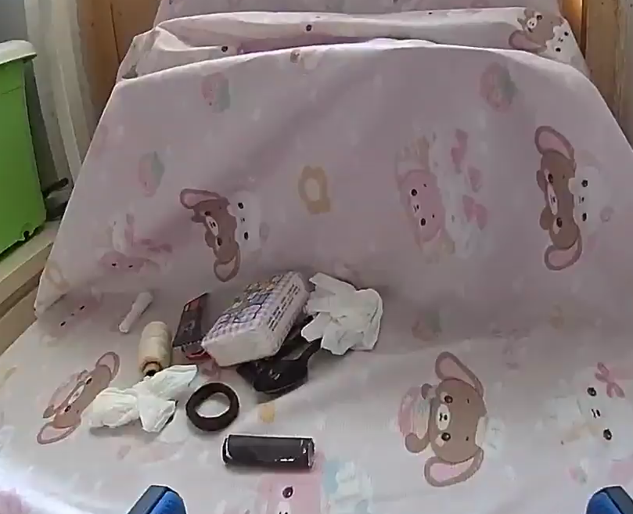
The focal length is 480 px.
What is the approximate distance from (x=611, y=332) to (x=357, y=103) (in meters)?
0.238

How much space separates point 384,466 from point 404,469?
0.011 m

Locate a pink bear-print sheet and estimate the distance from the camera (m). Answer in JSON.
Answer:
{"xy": [466, 310], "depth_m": 0.330}

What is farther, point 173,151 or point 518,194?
point 173,151

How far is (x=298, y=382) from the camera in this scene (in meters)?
0.296

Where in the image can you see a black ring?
(213,407)

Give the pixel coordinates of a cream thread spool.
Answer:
(155, 346)

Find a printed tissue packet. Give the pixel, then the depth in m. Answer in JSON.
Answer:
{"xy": [257, 319], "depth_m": 0.303}

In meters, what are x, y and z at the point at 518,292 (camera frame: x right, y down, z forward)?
(0.140, 0.022, 0.315)

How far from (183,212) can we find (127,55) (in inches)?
10.49

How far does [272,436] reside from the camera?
26.1 centimetres

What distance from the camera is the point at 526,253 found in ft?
0.989

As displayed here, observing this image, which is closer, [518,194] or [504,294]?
[518,194]

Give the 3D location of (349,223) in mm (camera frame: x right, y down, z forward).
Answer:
(23, -24, 346)

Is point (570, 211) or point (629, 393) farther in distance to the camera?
point (570, 211)

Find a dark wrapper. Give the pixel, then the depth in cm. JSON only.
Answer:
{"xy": [192, 319], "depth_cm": 34.9}

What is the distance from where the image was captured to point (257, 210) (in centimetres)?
36.9

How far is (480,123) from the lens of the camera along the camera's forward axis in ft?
0.942

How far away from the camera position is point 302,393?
0.949 ft

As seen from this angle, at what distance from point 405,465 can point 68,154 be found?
0.620 metres

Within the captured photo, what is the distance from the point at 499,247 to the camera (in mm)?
304

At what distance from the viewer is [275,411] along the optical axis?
0.909 feet
